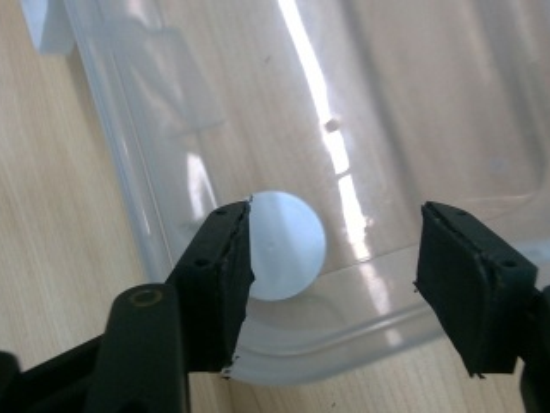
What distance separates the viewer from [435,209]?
0.092 metres

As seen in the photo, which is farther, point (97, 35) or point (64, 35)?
point (97, 35)

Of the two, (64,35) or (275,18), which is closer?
(64,35)

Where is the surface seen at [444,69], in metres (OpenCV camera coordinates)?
(0.092, -0.074, 0.195)

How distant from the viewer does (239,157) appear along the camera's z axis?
0.195 meters

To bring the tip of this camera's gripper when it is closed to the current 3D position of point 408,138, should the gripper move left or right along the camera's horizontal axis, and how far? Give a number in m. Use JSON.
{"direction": "right", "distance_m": 0.053}

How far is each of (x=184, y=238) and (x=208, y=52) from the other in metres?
0.097

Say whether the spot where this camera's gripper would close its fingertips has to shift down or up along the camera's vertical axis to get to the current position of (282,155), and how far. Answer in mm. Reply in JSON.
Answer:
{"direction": "up", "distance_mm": 33}

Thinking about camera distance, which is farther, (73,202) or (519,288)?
(73,202)

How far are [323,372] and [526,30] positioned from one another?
214 mm

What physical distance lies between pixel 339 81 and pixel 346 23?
32 millimetres

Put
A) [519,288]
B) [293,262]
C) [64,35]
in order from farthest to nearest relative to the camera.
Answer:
[293,262] > [64,35] > [519,288]

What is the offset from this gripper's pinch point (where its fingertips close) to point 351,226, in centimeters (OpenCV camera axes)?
(2.2, 0.4, 8.1)

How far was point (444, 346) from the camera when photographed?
7.41 inches

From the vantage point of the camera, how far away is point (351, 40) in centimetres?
19.6

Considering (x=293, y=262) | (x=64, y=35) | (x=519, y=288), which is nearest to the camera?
(x=519, y=288)

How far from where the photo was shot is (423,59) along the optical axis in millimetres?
195

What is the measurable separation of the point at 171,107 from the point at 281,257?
0.095 metres

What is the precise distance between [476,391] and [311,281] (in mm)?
106

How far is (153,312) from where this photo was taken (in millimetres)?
65

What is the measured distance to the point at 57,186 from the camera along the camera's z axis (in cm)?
19.7

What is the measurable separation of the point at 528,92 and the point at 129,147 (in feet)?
0.706

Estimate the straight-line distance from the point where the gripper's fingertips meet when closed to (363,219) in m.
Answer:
0.086

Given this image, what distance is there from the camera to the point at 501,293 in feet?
0.215

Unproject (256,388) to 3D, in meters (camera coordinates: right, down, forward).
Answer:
(-0.009, 0.092, 0.190)

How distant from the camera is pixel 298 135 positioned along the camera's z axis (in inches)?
7.67

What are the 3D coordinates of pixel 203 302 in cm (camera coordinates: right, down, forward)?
(-1.4, 1.9, 7.4)
